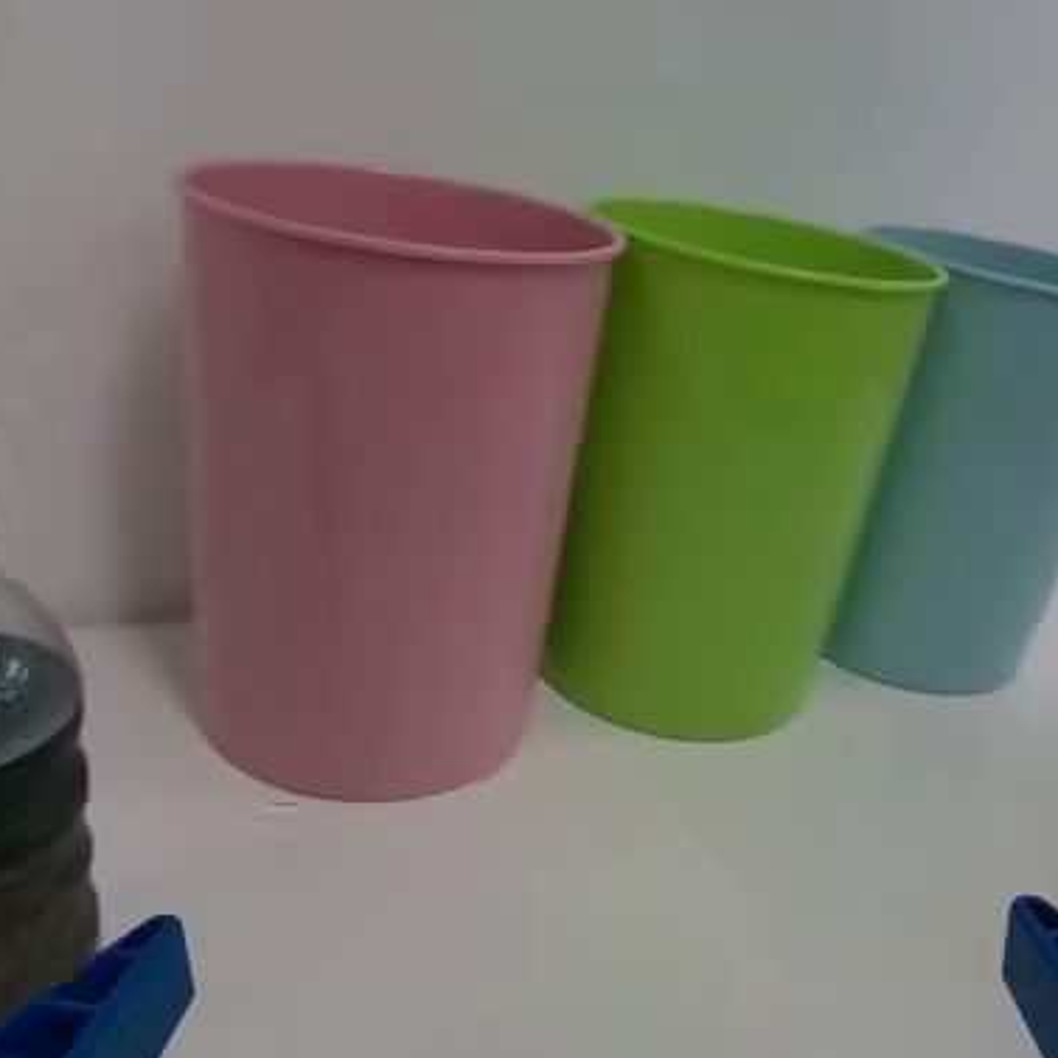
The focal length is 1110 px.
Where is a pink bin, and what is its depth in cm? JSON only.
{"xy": [385, 433], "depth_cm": 37.1}
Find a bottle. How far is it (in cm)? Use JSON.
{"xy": [15, 893], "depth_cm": 27.0}
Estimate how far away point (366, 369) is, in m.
0.359
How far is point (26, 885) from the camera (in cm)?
27.3
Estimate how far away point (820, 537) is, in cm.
49.3
